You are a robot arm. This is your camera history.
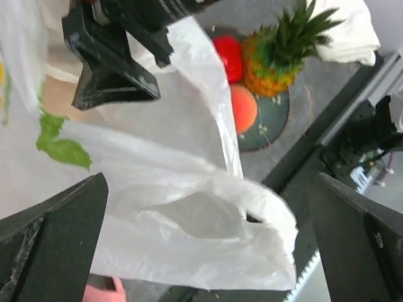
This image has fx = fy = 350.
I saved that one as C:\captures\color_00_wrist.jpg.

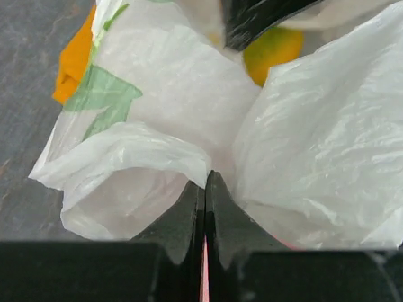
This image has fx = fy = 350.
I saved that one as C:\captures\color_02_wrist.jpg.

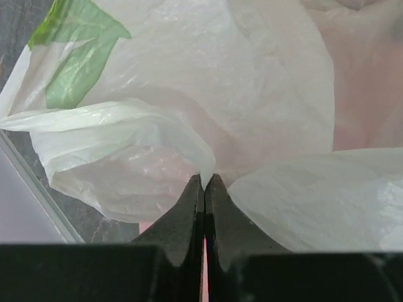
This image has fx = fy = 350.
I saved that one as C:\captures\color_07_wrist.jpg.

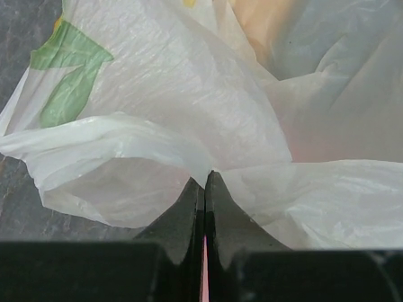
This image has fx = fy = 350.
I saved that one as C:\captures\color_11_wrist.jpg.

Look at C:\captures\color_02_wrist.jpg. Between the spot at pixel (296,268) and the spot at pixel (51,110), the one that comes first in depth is the spot at pixel (296,268).
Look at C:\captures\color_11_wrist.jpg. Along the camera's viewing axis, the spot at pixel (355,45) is 28.7 cm out.
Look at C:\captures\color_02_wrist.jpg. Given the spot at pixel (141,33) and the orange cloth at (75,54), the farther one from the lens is the orange cloth at (75,54).
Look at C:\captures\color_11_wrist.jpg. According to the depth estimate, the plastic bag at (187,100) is 17.2 cm from the camera.
